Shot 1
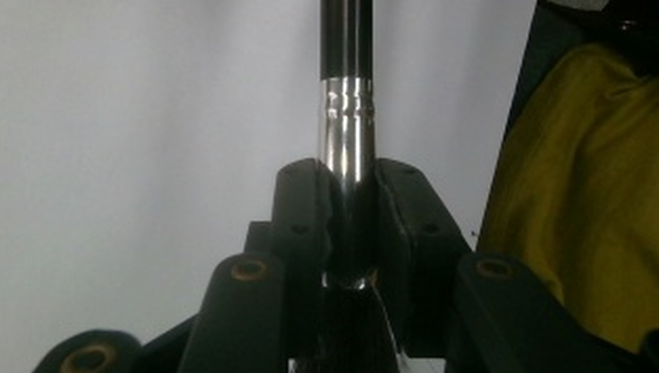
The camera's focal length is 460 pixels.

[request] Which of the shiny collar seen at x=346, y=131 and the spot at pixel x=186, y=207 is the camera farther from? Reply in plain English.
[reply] It's the spot at pixel x=186, y=207.
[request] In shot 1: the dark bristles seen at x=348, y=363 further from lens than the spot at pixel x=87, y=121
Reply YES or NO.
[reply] NO.
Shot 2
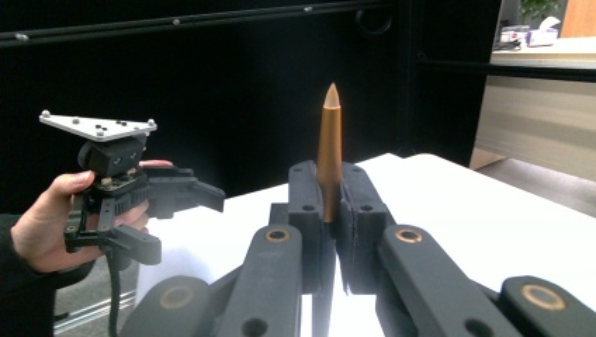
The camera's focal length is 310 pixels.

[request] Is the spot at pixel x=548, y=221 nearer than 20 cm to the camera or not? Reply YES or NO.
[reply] NO.
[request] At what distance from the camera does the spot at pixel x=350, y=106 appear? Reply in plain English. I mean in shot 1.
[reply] Around 8.5 cm.
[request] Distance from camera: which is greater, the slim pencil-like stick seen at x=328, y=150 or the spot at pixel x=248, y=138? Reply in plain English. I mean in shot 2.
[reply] The spot at pixel x=248, y=138 lies farther out.
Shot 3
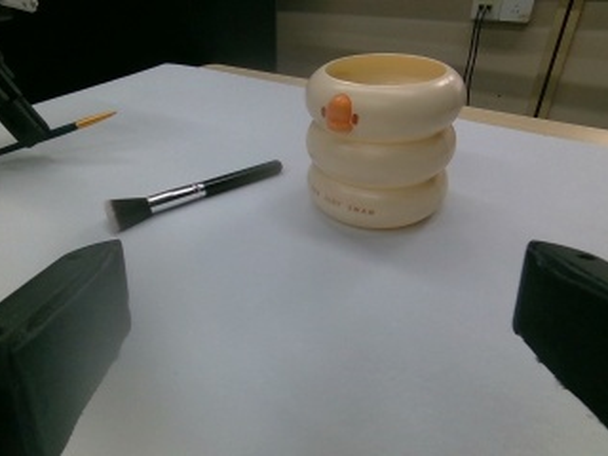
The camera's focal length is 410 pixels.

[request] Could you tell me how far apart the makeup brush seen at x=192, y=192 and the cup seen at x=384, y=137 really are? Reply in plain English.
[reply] Close to 15.9 cm.
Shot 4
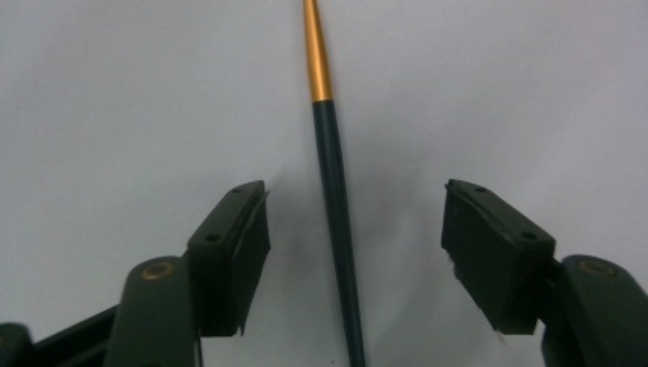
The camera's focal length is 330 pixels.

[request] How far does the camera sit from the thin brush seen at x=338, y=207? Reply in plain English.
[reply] 11.6 cm or so.
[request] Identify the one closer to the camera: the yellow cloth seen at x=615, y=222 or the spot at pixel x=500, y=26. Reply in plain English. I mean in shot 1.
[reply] It's the spot at pixel x=500, y=26.
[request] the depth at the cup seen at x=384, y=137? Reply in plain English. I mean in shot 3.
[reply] It's roughly 24.7 cm from the lens.
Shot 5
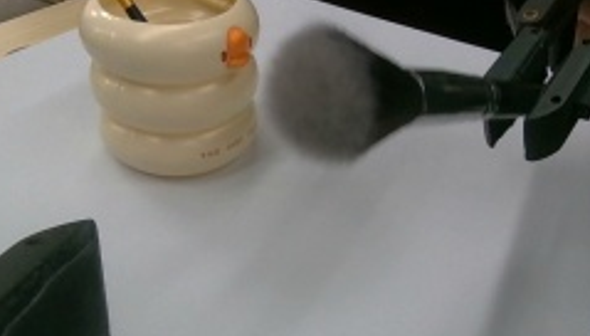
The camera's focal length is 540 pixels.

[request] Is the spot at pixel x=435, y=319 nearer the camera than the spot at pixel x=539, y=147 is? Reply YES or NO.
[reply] NO.
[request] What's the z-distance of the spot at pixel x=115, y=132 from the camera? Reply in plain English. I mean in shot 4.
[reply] The depth is 11.4 cm.
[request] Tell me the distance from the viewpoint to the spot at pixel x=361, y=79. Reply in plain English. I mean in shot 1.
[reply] Looks like 8.5 cm.
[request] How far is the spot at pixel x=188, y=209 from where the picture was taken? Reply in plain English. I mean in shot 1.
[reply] It's roughly 17.3 cm from the lens.
